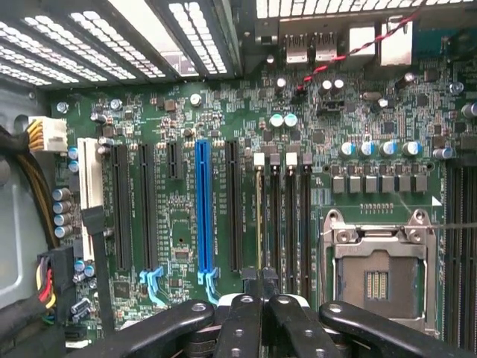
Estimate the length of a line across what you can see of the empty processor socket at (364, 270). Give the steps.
Actual span ≈ 7.4 cm
Edges: (324, 270), (436, 270)
Apparent span = 436 − 324 = 112 px
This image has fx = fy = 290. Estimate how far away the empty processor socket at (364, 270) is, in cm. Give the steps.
Distance from the camera = focal length × actual span ÷ apparent span = 290 × 7.4 ÷ 112 = 19.2 cm
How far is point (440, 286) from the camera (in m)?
0.195
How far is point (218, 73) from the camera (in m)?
0.193
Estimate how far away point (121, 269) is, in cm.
20.8
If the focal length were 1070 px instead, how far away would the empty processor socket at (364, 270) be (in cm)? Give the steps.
Distance from the camera = focal length × actual span ÷ apparent span = 1070 × 7.4 ÷ 112 = 70.7 cm
